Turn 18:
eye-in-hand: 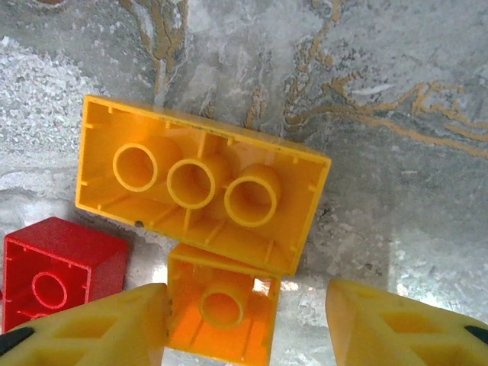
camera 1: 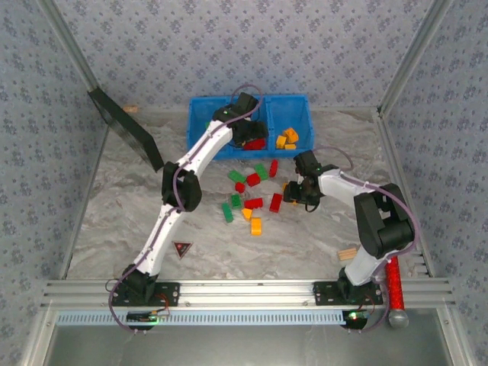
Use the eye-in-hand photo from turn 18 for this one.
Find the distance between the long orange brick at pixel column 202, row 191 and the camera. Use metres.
The long orange brick at pixel column 202, row 191 appears at a camera distance of 0.087 meters.
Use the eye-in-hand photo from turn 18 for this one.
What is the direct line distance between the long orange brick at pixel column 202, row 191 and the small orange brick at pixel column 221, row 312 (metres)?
The real-world distance between the long orange brick at pixel column 202, row 191 and the small orange brick at pixel column 221, row 312 is approximately 0.038 meters.
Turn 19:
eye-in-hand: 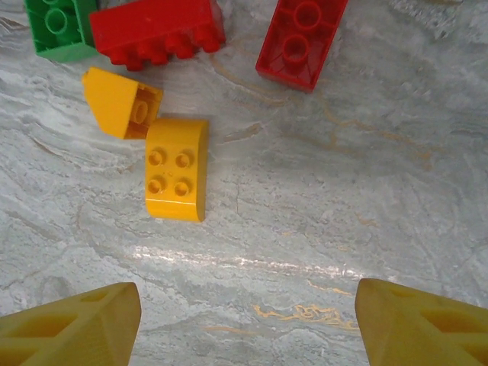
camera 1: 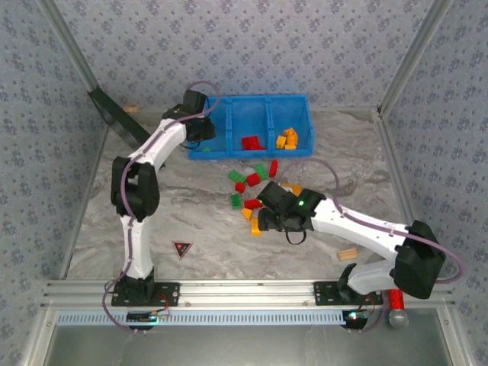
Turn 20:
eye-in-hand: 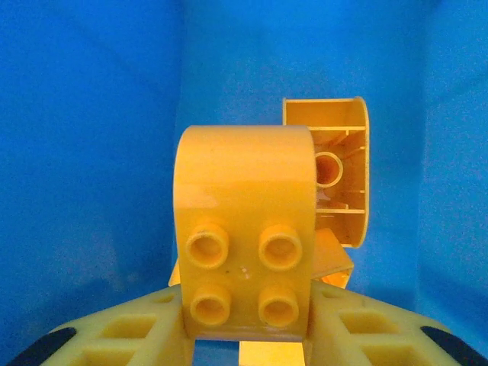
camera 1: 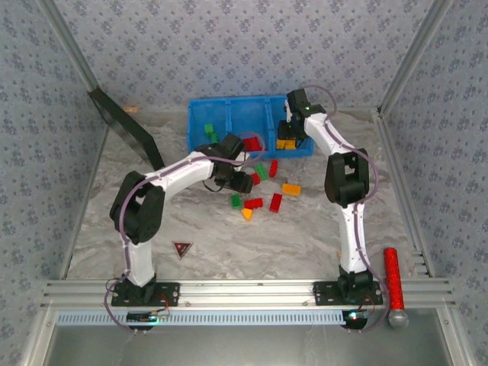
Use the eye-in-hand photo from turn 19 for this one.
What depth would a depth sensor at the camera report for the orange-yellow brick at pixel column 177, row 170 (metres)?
In camera coordinates, the orange-yellow brick at pixel column 177, row 170 has a depth of 0.168 meters.
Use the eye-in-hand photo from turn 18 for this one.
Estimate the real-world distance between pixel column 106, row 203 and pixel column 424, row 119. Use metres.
The segment joining pixel column 106, row 203 and pixel column 424, row 119 has a length of 0.092 meters.
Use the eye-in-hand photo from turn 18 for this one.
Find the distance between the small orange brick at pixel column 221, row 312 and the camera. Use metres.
By my estimate, the small orange brick at pixel column 221, row 312 is 0.090 meters from the camera.
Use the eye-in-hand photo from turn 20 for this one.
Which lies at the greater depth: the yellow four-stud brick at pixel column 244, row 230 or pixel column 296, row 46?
For the yellow four-stud brick at pixel column 244, row 230 versus pixel column 296, row 46, the deeper object is pixel column 296, row 46.
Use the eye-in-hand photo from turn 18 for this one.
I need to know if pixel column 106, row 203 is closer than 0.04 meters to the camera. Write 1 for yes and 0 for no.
0
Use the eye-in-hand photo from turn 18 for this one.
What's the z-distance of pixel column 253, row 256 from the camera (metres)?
The camera sees pixel column 253, row 256 at a depth of 0.079 meters.
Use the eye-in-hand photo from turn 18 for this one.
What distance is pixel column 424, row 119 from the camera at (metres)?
In camera coordinates, pixel column 424, row 119 has a depth of 0.082 meters.
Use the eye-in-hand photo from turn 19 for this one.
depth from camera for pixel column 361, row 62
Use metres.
The estimated depth of pixel column 361, row 62 from the camera is 0.164 meters.
